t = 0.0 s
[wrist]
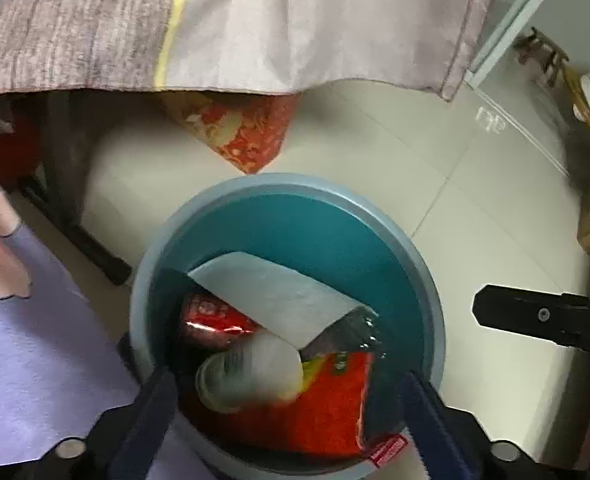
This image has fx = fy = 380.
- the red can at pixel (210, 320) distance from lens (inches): 12.1
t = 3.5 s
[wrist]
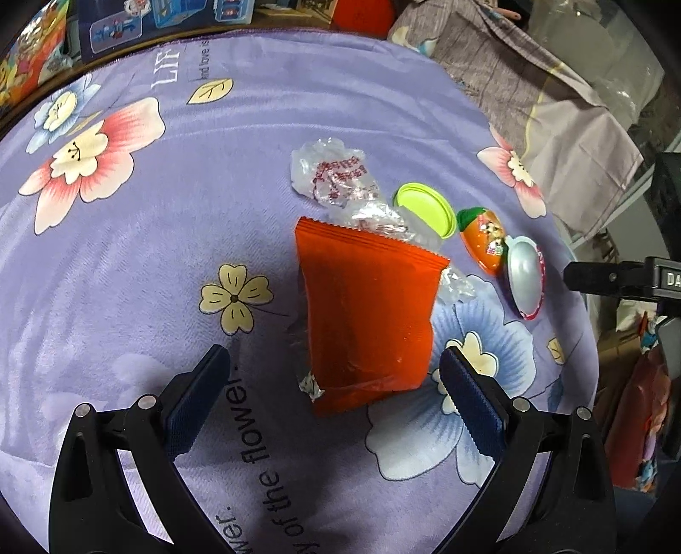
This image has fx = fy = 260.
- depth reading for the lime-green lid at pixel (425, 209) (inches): 8.0
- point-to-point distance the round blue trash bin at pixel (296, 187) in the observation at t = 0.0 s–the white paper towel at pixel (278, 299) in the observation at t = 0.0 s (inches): 3.6
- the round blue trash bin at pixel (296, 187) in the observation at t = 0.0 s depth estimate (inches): 11.9
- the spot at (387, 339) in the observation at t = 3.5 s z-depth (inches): 4.0
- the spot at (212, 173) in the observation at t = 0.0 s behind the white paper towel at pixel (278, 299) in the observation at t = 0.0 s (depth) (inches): 21.0
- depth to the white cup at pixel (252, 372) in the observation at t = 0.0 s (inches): 10.0
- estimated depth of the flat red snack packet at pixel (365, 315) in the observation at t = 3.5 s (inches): 4.0
